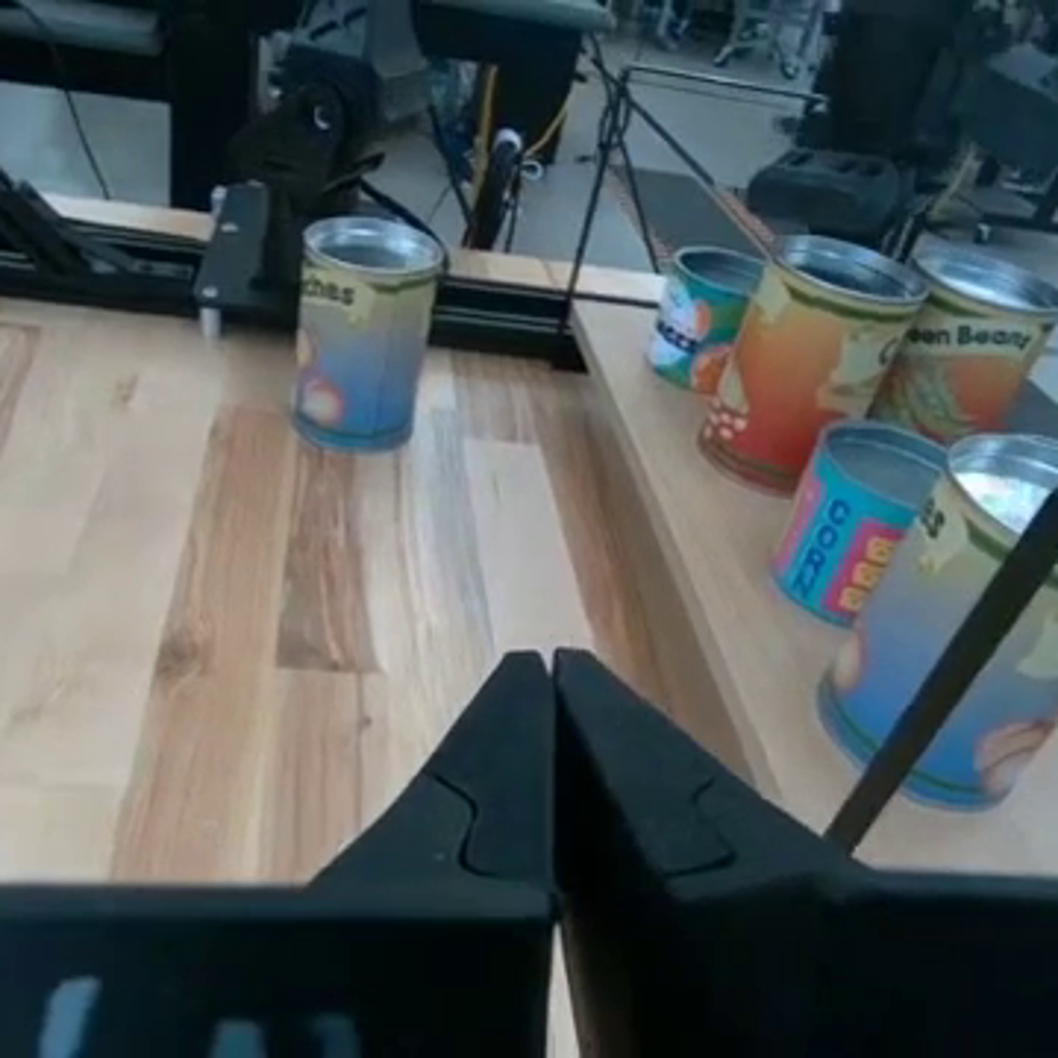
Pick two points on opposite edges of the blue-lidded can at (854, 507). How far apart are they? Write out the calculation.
Actual size ≈ 8.0 cm
Opposite edges: (805, 606), (895, 427)
Size in pixels = √((895 − 805)² + (606 − 427)²) = 200 px
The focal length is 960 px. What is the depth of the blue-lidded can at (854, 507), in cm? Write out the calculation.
Distance from the camera = focal length × actual size ÷ size in pixels = 960 × 8.0 ÷ 200 = 38.4 cm
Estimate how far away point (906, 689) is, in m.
0.293
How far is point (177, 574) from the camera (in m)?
0.401
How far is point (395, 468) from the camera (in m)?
0.492
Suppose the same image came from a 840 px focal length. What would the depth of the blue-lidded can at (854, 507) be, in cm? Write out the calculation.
Distance from the camera = focal length × actual size ÷ size in pixels = 840 × 8.0 ÷ 200 = 33.6 cm
